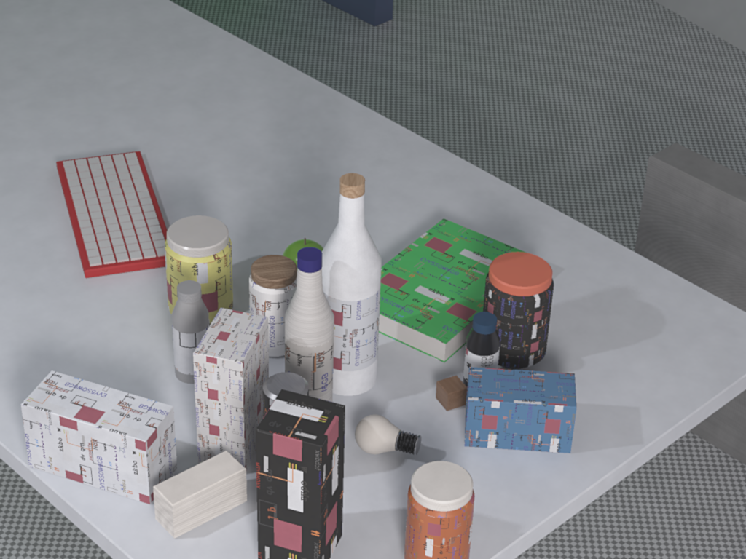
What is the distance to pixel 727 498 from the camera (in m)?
3.238

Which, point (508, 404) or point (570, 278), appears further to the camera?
point (570, 278)

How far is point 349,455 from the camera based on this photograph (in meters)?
1.938

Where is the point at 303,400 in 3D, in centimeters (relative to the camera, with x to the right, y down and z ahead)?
(-7.5, 13.1, 171.5)

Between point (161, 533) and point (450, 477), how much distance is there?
1.137 ft

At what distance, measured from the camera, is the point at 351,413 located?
2001 millimetres

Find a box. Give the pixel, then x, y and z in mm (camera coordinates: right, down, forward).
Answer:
[300,477], at (-77, 211, 1692)

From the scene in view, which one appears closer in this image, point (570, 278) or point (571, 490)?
point (571, 490)

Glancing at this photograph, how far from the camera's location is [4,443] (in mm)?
1937

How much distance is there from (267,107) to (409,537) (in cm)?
106.0

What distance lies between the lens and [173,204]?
237.7cm

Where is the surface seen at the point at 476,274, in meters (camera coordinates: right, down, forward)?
(0.142, -0.007, 2.198)

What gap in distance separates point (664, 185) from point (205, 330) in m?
1.436

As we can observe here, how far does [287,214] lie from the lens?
2365 mm

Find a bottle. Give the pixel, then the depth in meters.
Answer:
(352,292), 1.934 meters

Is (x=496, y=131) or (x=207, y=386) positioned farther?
(x=496, y=131)

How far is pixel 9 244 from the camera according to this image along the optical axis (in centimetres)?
228.0

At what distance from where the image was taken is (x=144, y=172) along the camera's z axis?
2421 millimetres

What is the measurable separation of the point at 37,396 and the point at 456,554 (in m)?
0.522
